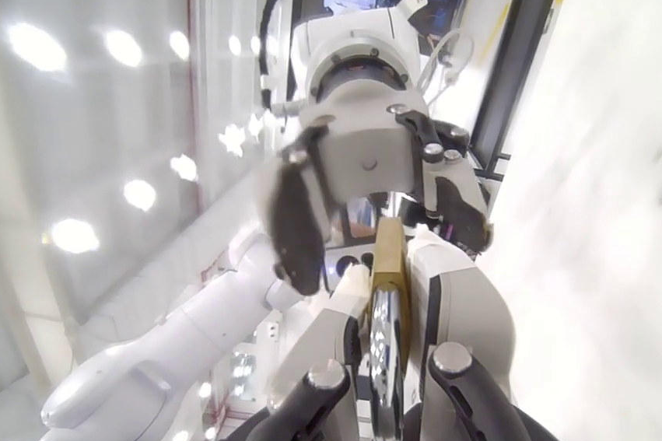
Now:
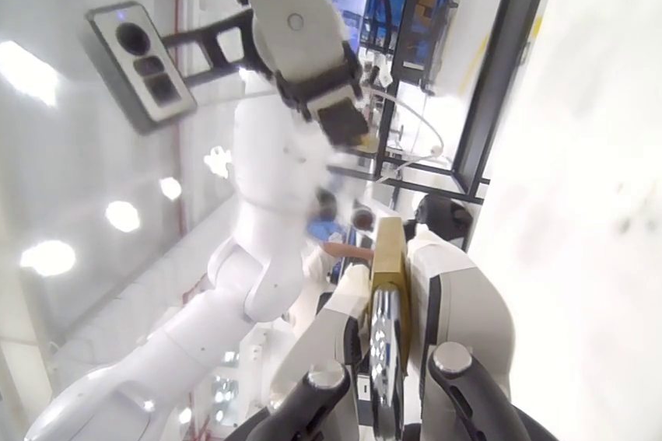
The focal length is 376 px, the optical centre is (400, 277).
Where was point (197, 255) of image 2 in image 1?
[215, 233]
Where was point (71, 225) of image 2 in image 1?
[90, 203]
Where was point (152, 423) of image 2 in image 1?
[168, 402]
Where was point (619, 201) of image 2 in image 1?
[657, 171]
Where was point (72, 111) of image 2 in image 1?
[88, 89]
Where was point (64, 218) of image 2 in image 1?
[83, 197]
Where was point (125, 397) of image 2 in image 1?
[143, 375]
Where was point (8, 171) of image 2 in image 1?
[27, 150]
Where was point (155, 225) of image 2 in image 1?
[173, 203]
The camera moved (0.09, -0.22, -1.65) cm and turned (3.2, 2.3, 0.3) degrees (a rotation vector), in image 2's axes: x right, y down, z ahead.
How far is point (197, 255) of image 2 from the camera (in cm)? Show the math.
In image 1: (215, 233)
Lens distortion: small
With the camera's turn undone = (215, 233) rotated by (-3.2, -2.3, -0.3) degrees = (197, 255)
Parallax in x = 197 − 197 = 0 px, too small to triangulate
Estimated depth ≈ 532.1 cm
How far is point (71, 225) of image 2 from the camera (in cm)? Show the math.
In image 1: (90, 203)
Lens distortion: too large to triangulate
Estimated depth ≈ 366.4 cm
